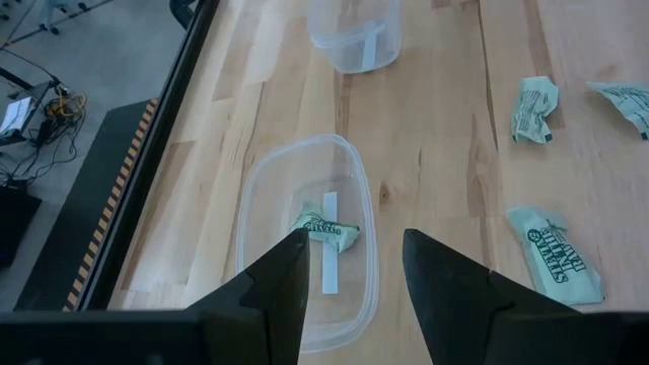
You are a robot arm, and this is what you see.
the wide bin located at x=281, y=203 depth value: 29.5 cm
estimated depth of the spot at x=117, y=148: 196.1 cm
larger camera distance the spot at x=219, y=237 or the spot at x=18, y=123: the spot at x=18, y=123
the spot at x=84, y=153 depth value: 210.5 cm
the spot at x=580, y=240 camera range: 19.5 cm
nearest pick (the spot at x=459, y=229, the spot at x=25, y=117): the spot at x=459, y=229
